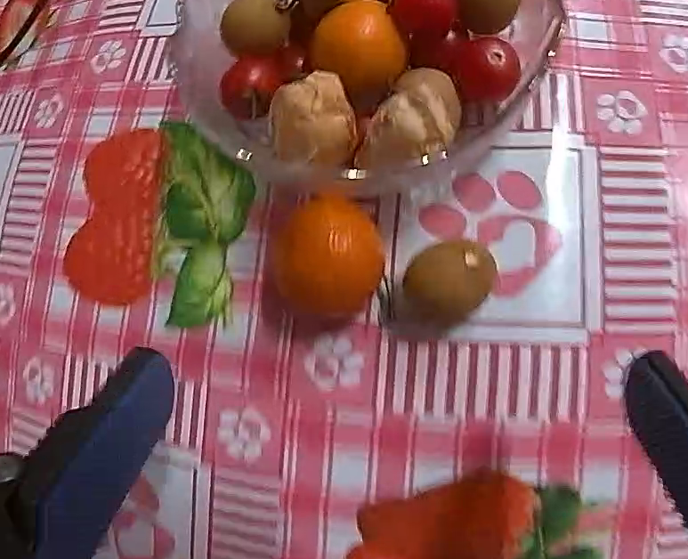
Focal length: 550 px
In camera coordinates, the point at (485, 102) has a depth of 15.9 cm.
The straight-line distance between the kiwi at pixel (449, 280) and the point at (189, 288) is 9.9 cm.
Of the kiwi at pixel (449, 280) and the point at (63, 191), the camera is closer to the kiwi at pixel (449, 280).
